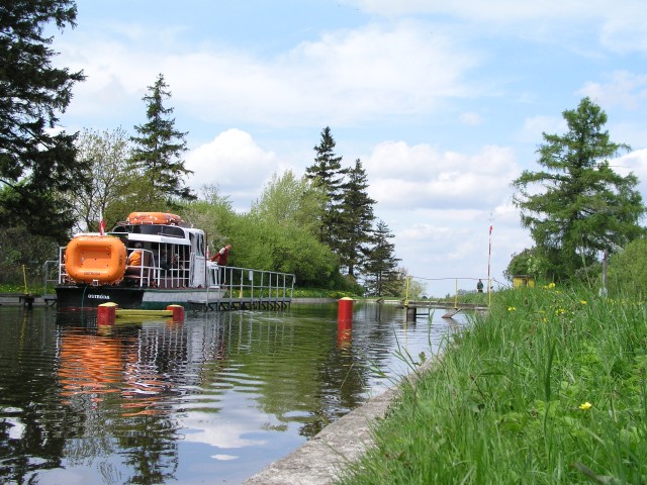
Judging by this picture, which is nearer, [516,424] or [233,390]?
[516,424]

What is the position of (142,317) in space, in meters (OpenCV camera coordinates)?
(-6.02, 2.50, 24.94)

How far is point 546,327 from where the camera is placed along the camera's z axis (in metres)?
6.43

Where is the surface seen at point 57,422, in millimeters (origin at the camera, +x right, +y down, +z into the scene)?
(-2524, 1710, 7129)

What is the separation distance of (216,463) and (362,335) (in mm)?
14237

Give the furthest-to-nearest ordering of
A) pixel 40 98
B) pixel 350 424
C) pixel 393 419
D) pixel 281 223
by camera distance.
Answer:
pixel 281 223 > pixel 40 98 > pixel 350 424 > pixel 393 419

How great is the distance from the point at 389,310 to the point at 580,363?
139ft

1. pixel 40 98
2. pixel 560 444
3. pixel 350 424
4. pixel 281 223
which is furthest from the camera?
pixel 281 223

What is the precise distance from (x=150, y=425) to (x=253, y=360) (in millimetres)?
6105

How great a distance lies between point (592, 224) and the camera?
165ft

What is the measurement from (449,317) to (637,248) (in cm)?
1483

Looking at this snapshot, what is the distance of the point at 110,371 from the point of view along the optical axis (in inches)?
428

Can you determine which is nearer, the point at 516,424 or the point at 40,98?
the point at 516,424

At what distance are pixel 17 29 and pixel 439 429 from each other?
106 ft

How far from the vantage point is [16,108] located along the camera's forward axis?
31.7 meters

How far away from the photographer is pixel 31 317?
2303 cm

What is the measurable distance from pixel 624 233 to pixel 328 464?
49.8 metres

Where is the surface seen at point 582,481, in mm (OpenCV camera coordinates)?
(1083, 999, 3143)

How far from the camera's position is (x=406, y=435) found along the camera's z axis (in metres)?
4.26

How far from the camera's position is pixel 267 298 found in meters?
42.2

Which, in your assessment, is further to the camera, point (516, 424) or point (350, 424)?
point (350, 424)

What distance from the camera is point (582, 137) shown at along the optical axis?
53812mm

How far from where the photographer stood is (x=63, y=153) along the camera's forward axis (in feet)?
107
